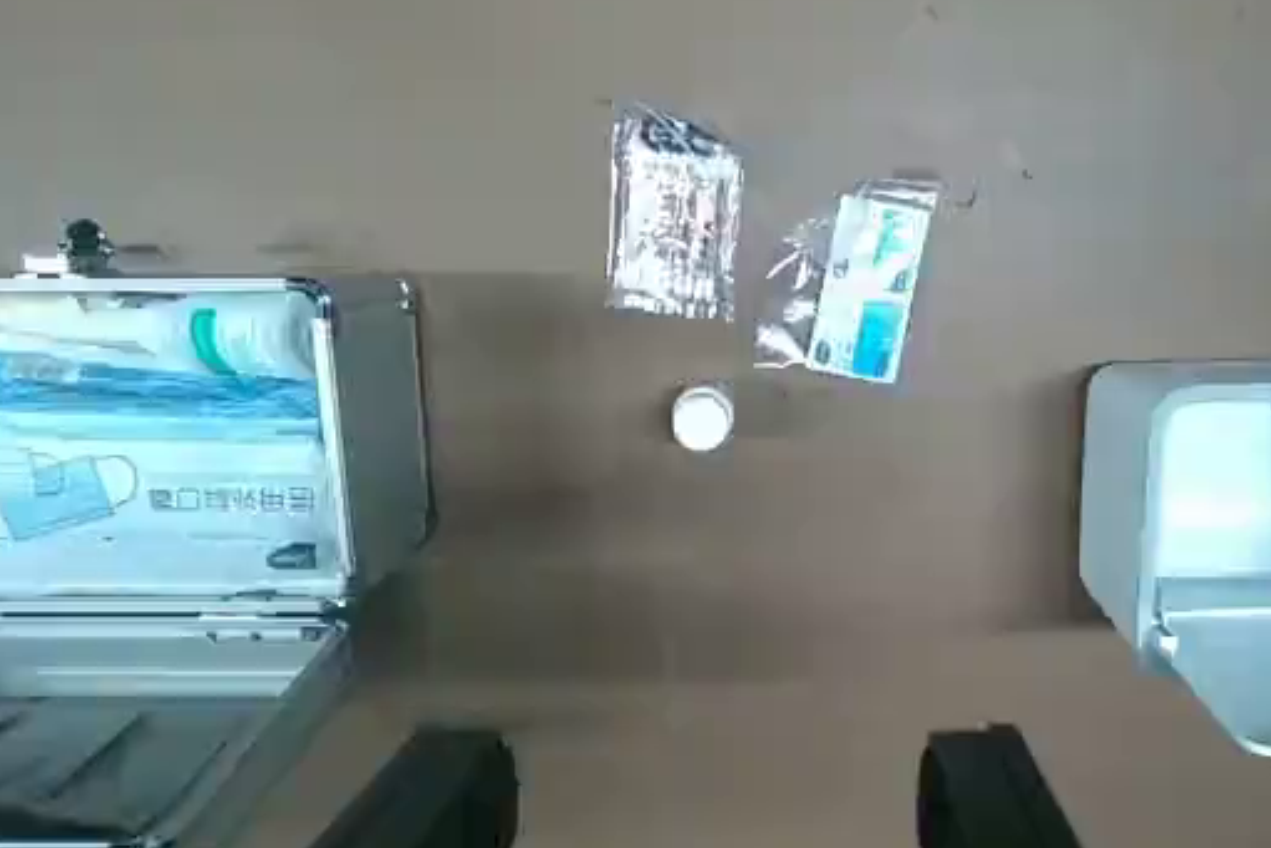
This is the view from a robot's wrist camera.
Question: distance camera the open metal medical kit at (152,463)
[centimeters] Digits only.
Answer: 45.6

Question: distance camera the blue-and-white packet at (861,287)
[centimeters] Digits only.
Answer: 55.1

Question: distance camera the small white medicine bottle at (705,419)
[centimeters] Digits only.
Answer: 50.7

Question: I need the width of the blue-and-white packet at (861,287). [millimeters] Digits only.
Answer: 79

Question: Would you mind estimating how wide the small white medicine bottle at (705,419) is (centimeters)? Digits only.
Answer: 3.4

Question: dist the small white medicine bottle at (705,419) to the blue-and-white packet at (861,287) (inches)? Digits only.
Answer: 4.8

